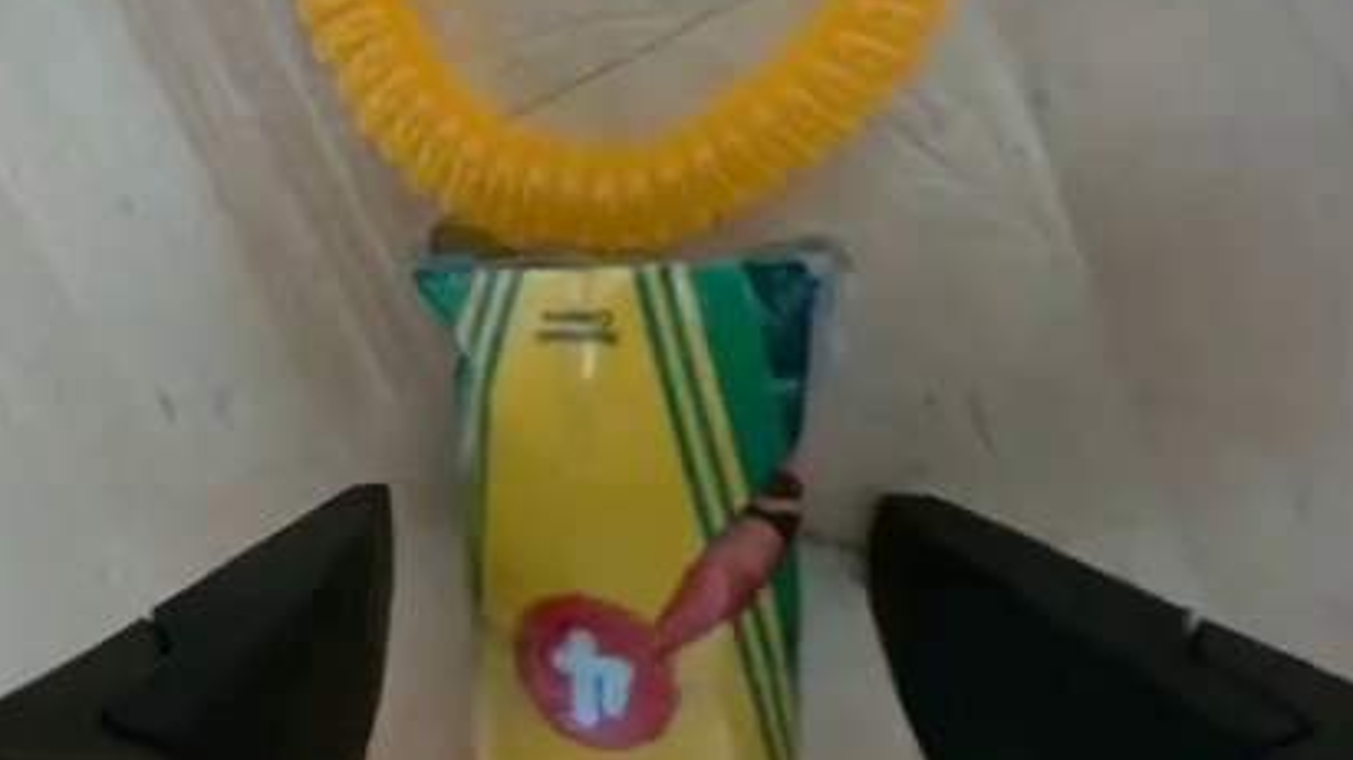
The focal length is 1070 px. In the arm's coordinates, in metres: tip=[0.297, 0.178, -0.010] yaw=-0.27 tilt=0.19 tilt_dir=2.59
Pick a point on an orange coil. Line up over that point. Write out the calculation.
Orange coil: at (564, 192)
Going straight down, the gripper lands at: (632, 526)
Error right in the picture ≈ -0.005 m
Error up in the picture ≈ 0.037 m
Picture right, in the arm's axes = (cos(yaw), sin(yaw)) = (cos(-0.27), sin(-0.27)) = (0.964, -0.267)
Picture up, in the arm's axes = (-sin(yaw), cos(yaw)) = (0.267, 0.964)
Move = error right × picture right + error up × picture up = -0.005 × (0.964, -0.267) + 0.037 × (0.267, 0.964) = (0.005, 0.037) m
Target = tip + move = (0.297, 0.178) + (0.005, 0.037) = (0.302, 0.215) m
Length of the move = √(0.005² + 0.037²) = 0.037 m
Lined up to begin with (within 0.02 m)? 0.037 ≥ 0.02, so no
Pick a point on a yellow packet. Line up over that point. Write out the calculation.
Yellow packet: at (630, 360)
Going straight down, the gripper lands at: (632, 526)
Error right in the picture ≈ 0.001 m
Error up in the picture ≈ 0.026 m
Picture right, in the arm's axes = (cos(yaw), sin(yaw)) = (cos(-0.27), sin(-0.27)) = (0.964, -0.267)
Picture up, in the arm's axes = (-sin(yaw), cos(yaw)) = (0.267, 0.964)
Move = error right × picture right + error up × picture up = 0.001 × (0.964, -0.267) + 0.026 × (0.267, 0.964) = (0.008, 0.025) m
Target = tip + move = (0.297, 0.178) + (0.008, 0.025) = (0.305, 0.203) m
Length of the move = √(0.008² + 0.025²) = 0.026 m
Lined up to begin with (within 0.02 m)? 0.026 ≥ 0.02, so no
